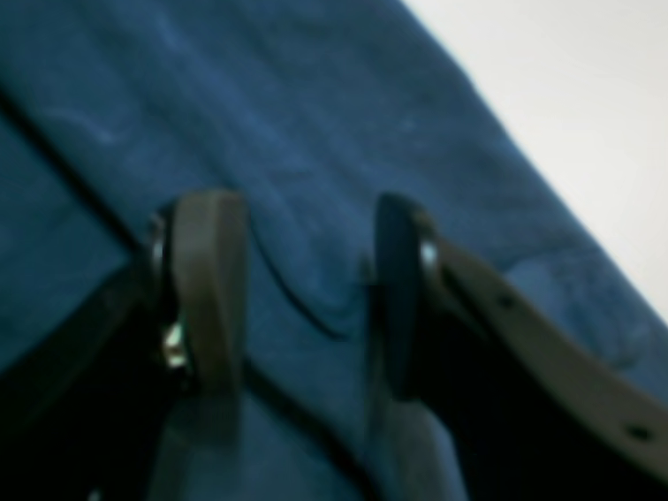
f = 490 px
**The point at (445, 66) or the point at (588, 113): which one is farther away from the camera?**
point at (588, 113)

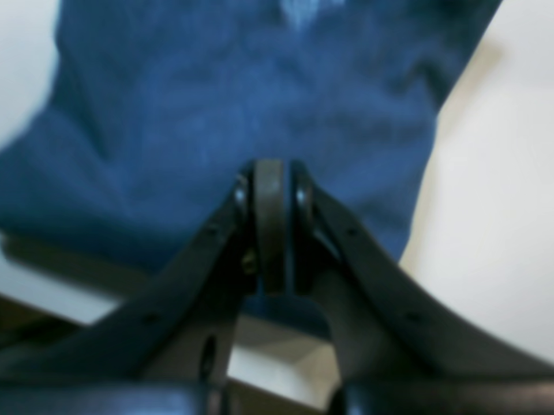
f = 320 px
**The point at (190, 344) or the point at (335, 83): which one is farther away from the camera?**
point at (335, 83)

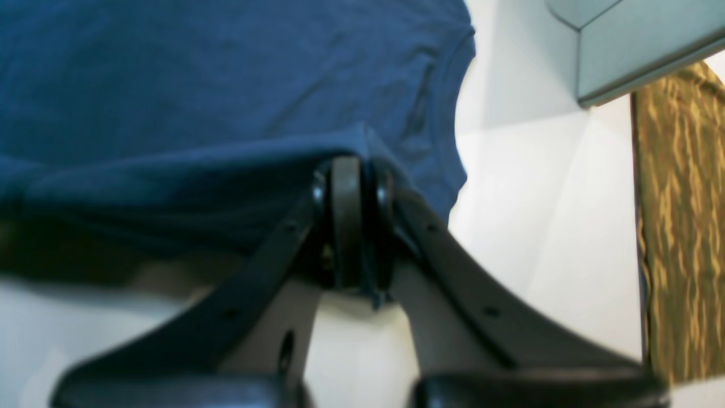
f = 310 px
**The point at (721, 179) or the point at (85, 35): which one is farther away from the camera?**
point at (721, 179)

